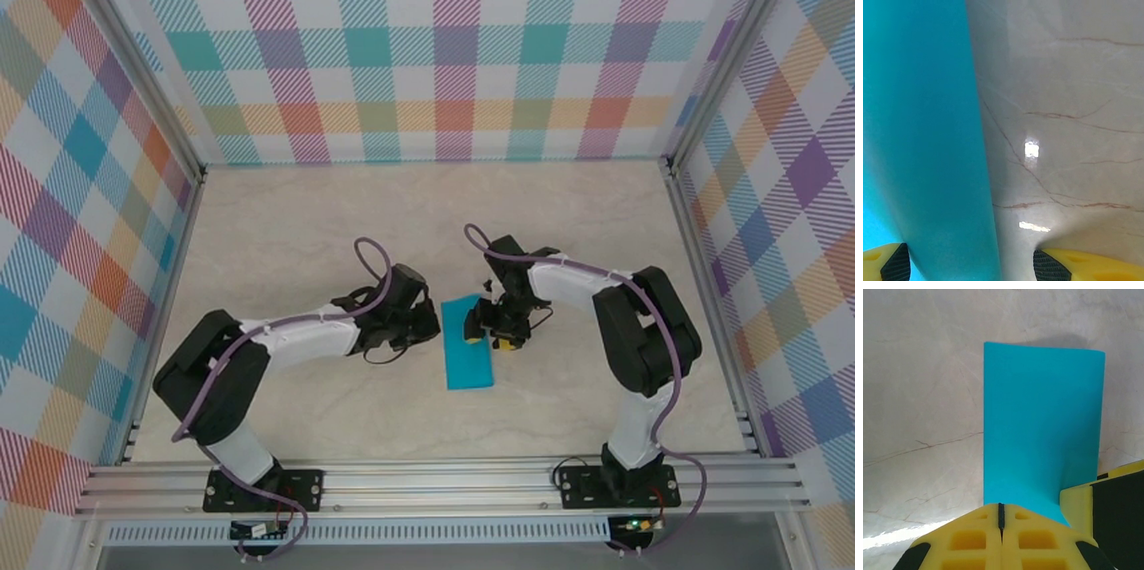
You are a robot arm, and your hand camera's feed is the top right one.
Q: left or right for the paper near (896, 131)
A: Left.
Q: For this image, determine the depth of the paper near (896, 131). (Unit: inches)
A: 2.9 in.
